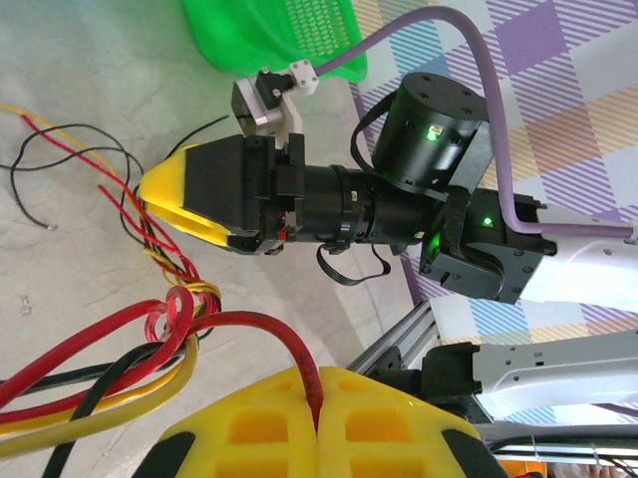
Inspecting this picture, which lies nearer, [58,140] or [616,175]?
[58,140]

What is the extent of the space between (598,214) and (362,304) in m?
0.421

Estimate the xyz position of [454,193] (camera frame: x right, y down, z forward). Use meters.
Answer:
(0.090, -0.030, 0.251)

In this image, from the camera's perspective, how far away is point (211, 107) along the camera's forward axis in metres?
0.404

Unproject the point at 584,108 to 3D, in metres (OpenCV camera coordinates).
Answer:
(0.431, -0.210, 0.615)

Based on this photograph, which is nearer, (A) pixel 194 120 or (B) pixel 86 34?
(B) pixel 86 34

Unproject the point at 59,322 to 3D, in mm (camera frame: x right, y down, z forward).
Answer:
(-157, 51, 240)

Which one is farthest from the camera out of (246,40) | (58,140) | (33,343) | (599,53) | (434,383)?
(599,53)

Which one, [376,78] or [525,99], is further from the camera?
[376,78]

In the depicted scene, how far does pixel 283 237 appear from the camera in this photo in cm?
25.1

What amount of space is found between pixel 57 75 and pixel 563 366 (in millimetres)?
494

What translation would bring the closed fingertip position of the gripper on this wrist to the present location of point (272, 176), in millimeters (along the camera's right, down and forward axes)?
(-26, -74, 146)

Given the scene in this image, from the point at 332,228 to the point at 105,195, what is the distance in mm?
168

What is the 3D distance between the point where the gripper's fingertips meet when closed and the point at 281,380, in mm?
14

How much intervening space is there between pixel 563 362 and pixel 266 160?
13.52 inches

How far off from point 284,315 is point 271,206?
19.9 cm

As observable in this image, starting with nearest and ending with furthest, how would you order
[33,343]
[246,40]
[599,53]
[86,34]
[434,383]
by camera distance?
[33,343] < [86,34] < [246,40] < [434,383] < [599,53]

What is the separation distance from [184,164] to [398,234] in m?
0.151

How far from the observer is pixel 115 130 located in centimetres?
30.5

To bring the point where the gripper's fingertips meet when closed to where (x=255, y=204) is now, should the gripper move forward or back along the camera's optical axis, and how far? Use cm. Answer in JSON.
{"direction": "forward", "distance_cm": 14.4}

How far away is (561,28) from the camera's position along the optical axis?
2.018 ft

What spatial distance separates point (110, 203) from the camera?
0.286 meters

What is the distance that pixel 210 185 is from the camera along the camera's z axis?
230 mm

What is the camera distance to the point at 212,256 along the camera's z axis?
355 mm

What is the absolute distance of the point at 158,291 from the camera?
301 mm

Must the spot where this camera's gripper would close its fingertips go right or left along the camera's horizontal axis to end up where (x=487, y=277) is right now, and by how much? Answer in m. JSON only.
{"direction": "right", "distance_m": 0.115}

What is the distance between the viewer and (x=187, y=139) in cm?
36.5
